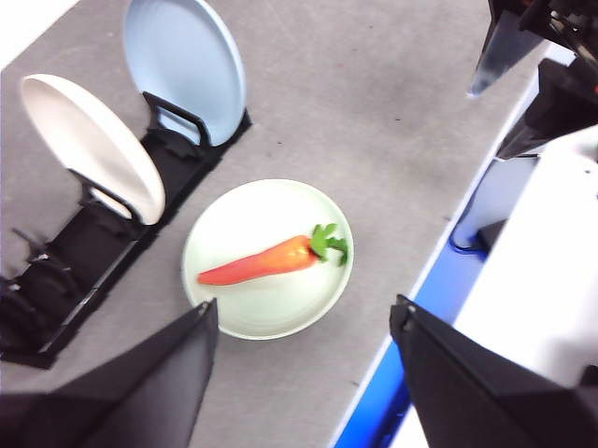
Depth reading at pixel (75, 356)? (in centimeters) Roughly is fine. -> 49 centimetres
What's the length of the vector from pixel (121, 325) to pixel (136, 399)? (in centimeters) Roughly is fine. -> 47 centimetres
Which one is more distant from the lens: pixel (531, 127) or pixel (136, 399)? -> pixel (531, 127)
